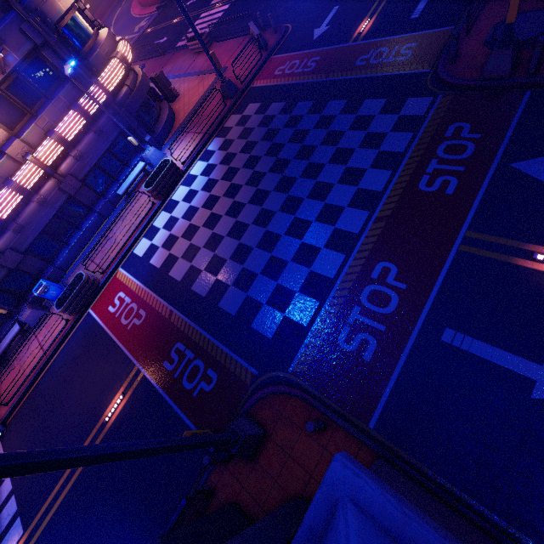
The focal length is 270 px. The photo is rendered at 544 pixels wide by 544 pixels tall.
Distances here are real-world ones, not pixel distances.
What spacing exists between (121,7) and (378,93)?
7079 cm

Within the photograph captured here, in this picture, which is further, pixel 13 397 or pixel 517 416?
pixel 13 397

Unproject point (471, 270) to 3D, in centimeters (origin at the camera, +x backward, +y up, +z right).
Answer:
(-735, 3, 538)

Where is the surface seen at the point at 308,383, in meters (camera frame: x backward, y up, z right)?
(-7.93, -3.26, 1.05)

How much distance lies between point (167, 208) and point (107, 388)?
9.32 m

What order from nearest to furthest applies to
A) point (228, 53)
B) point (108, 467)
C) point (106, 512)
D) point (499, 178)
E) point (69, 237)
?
point (499, 178) < point (106, 512) < point (108, 467) < point (69, 237) < point (228, 53)

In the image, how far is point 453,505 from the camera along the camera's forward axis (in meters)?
5.50

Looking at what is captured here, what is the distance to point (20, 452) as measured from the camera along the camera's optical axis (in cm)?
336

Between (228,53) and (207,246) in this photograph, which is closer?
(207,246)

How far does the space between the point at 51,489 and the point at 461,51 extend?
75.5 feet

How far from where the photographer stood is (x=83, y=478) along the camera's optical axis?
389 inches

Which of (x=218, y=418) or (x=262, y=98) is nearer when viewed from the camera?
(x=218, y=418)

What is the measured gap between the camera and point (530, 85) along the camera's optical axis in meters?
8.87

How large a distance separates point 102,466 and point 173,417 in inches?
133

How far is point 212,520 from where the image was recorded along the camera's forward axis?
6191mm

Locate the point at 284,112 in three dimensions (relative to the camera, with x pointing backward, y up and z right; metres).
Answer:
(-14.29, 8.37, 0.65)

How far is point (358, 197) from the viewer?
392 inches

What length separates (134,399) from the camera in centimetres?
1043

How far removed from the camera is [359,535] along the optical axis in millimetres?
2812

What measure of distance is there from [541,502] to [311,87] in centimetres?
1698

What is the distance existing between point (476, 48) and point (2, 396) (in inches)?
1043

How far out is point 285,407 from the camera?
773cm

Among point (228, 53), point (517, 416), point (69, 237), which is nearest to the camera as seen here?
point (517, 416)
